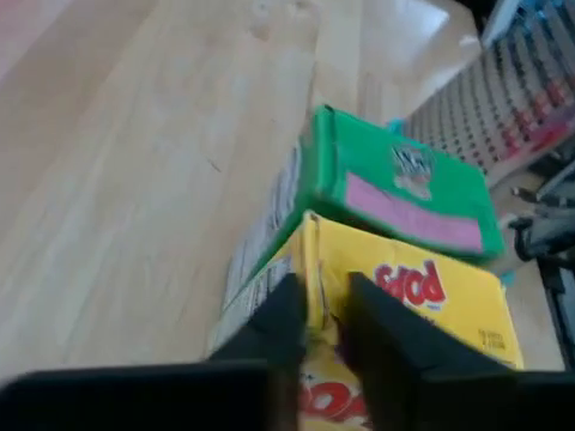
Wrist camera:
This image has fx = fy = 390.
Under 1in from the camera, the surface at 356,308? No
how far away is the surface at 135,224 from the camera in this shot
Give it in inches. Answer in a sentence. The depth at the surface at 135,224 is 7.9in.
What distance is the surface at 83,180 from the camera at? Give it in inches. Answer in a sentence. The surface at 83,180 sits 7.9in from the camera.
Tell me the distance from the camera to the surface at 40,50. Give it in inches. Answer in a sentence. The range from the camera to the surface at 40,50 is 8.9in.
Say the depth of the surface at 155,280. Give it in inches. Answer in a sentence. Measured from the camera, the surface at 155,280 is 7.5in away.
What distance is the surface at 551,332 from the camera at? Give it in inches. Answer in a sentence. In camera coordinates, the surface at 551,332 has a depth of 10.8in.
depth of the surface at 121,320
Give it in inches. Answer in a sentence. The depth at the surface at 121,320 is 7.0in.
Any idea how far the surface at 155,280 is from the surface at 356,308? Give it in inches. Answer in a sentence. Taking depth into account, the surface at 155,280 and the surface at 356,308 are 5.1in apart.
